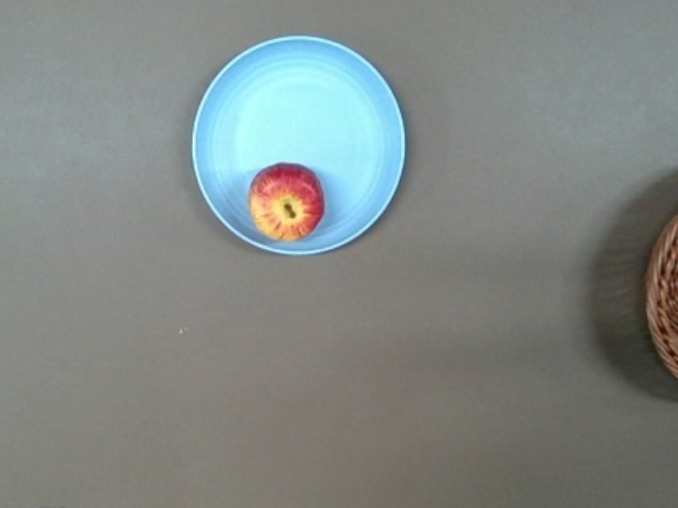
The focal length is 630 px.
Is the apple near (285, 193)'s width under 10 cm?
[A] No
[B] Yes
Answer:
B
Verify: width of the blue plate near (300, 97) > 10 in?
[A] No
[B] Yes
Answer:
A
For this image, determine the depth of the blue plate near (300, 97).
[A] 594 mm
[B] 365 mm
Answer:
A
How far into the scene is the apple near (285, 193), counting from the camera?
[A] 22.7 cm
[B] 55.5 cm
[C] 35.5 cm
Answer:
B
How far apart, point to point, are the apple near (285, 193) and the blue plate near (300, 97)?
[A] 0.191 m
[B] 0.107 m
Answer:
B
